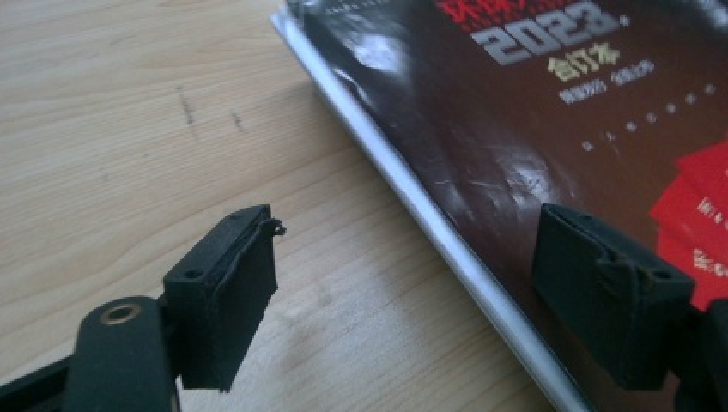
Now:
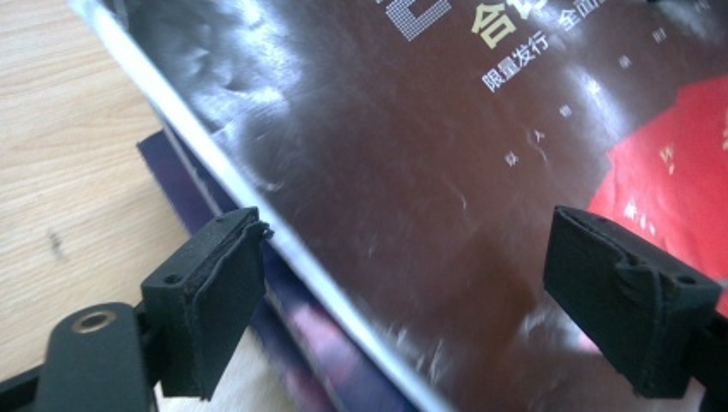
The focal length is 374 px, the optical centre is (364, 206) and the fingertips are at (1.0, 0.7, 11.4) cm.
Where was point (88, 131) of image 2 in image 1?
[250, 42]
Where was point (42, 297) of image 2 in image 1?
[232, 155]
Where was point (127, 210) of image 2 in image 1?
[287, 102]
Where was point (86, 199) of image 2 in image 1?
[255, 92]
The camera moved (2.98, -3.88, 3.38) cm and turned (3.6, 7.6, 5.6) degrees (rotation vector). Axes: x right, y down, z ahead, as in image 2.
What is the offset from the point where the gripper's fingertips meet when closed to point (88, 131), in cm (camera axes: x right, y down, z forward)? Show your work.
In image 1: (250, 42)
Lens distortion: small
With the camera's turn undone = (250, 42) rotated by (-3.6, -7.6, -5.6) degrees = (182, 76)
Shift in x = 182 − 88 = 94 px
Pixels from centre = 182 − 364 = -182 px
Depth = (focal length × move right − pixels from centre × move ahead) / shift = (374 × 2.98 − (-182) × 3.38) / 94 = (1114.52 − (-615.16)) / 94 = 1729.68 / 94 = 18.4 cm
Right of the camera ≈ -13.8 cm
Down from the camera ≈ -3.7 cm
From the fingertips = (right, down, depth) − fingertips = (-13.8, -3.7, 18.4) − (1.0, 0.7, 11.4) = (-14.8, -4.4, 7.0) cm
If I closed now, would that point be between the fingertips? no
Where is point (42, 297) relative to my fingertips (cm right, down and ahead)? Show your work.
In image 1: (232, 155)
Lens distortion: small
With the camera's turn undone = (232, 155) rotated by (-3.6, -7.6, -5.6) degrees = (171, 193)
Shift in x = 171 − 42 = 129 px
Pixels from centre = 171 − 364 = -193 px
Depth = (focal length × move right − pixels from centre × move ahead) / shift = (374 × 2.98 − (-193) × 3.38) / 129 = (1114.52 − (-652.34)) / 129 = 1766.86 / 129 = 13.7 cm
Right of the camera ≈ -12.0 cm
Down from the camera ≈ 3.4 cm
From the fingertips = (right, down, depth) − fingertips = (-12.0, 3.4, 13.7) − (1.0, 0.7, 11.4) = (-13.0, 2.7, 2.3) cm
If I closed now, would that point be between the fingertips? no
